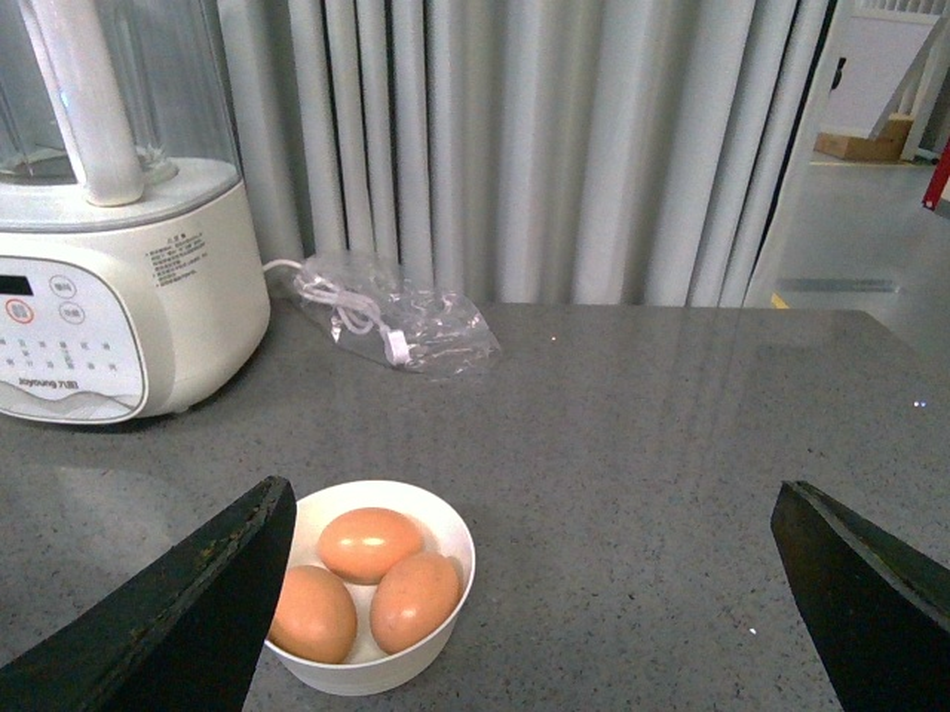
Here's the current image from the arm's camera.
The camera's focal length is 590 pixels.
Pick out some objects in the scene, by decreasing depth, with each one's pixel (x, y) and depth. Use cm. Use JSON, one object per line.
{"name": "white power cord", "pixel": [358, 312], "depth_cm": 61.0}
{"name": "clear plastic bag", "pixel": [364, 303], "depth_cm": 61.0}
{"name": "brown egg", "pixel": [361, 545], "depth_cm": 32.8}
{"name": "brown egg", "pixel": [419, 592], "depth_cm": 29.2}
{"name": "brown egg", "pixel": [315, 614], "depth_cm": 28.5}
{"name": "white bowl", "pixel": [367, 669], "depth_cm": 26.5}

